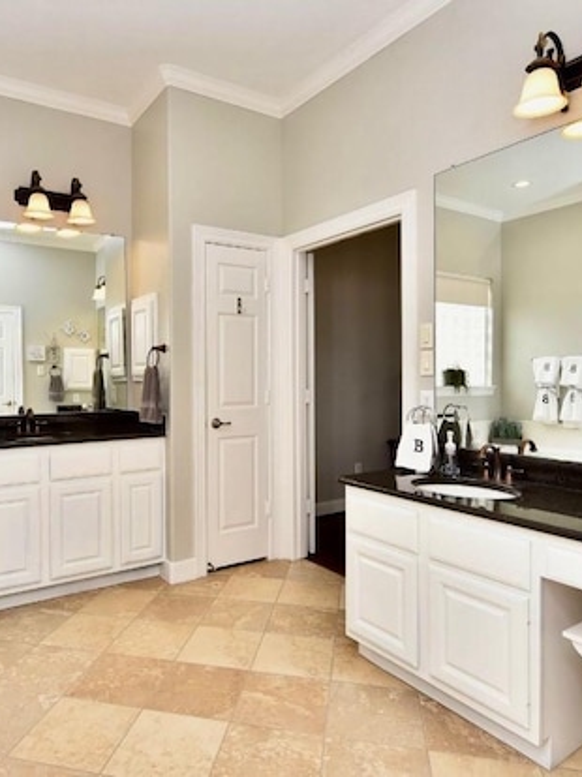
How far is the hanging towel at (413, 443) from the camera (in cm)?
245.9
